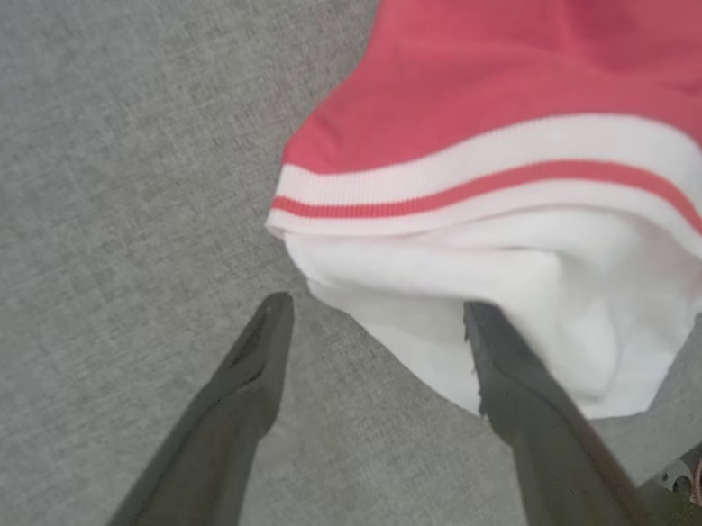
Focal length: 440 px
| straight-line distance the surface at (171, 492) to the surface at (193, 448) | 0.7 cm |
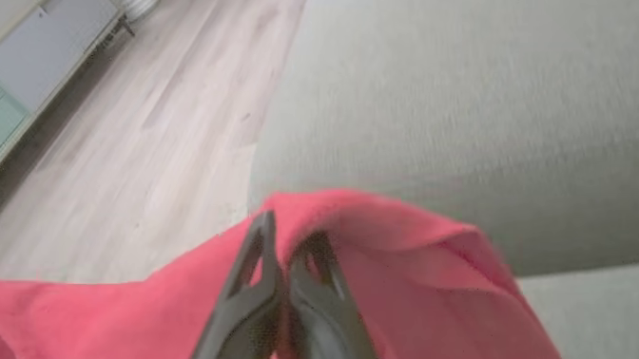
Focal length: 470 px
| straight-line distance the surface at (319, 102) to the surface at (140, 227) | 94.4 cm |
